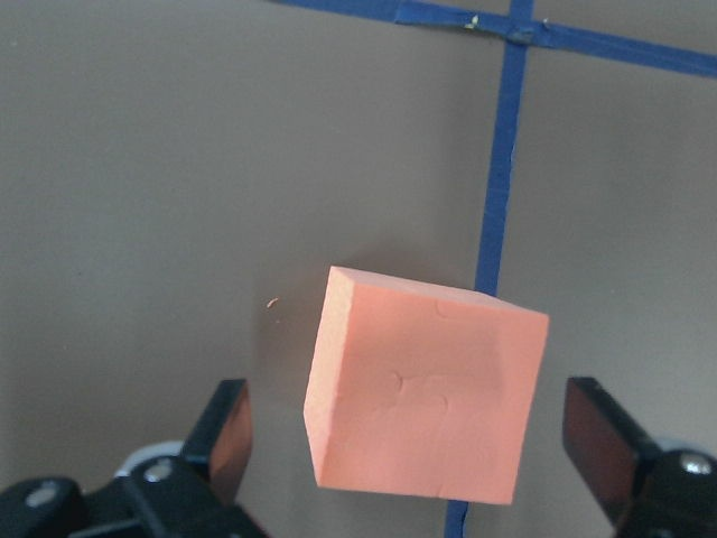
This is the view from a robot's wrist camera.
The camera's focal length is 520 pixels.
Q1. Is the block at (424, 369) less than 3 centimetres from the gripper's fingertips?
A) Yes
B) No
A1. A

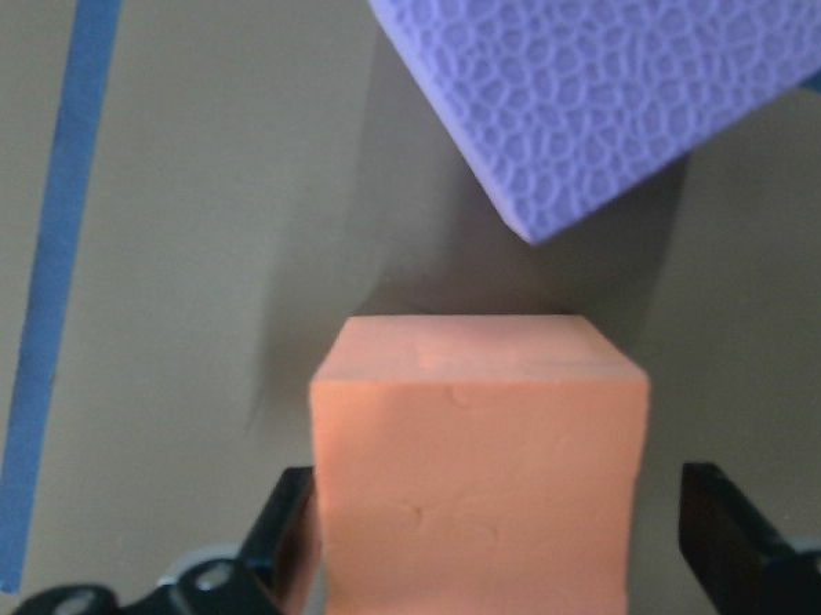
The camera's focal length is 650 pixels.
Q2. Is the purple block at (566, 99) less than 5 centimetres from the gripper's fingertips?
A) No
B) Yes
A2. A

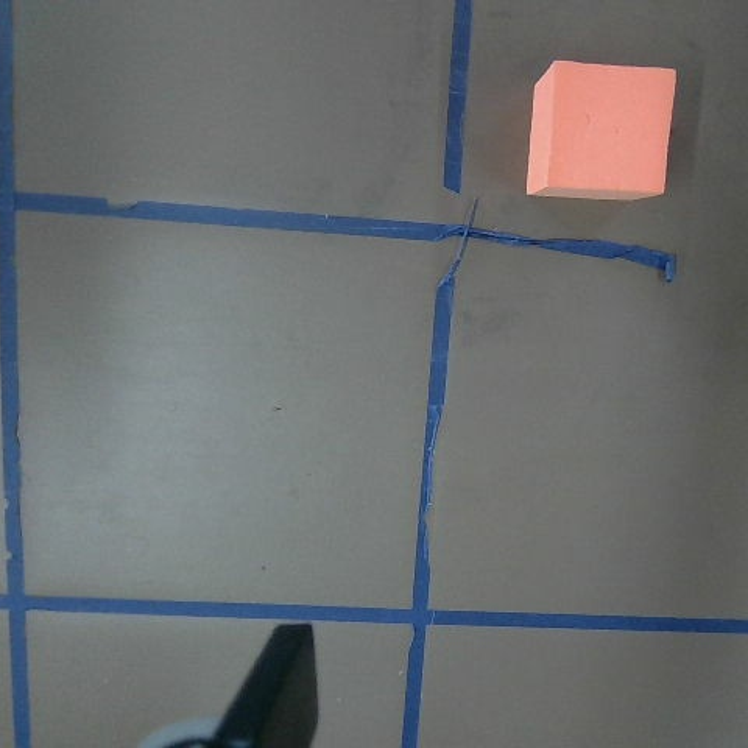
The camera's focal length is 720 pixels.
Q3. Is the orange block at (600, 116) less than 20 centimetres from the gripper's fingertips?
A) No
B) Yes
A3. A

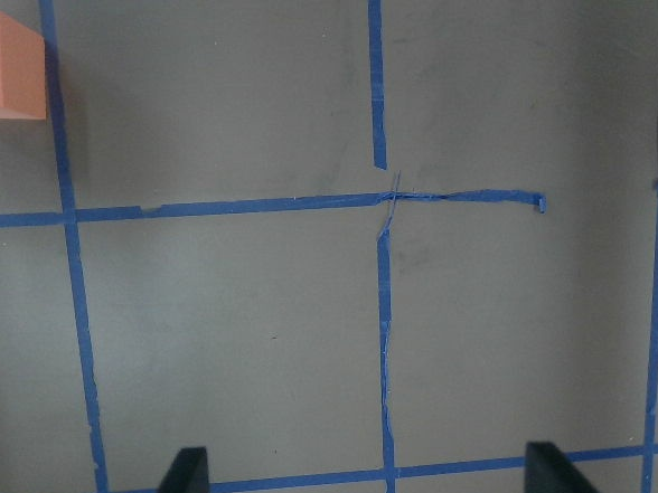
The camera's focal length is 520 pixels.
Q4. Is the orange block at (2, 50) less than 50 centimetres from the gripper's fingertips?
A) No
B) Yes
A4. B

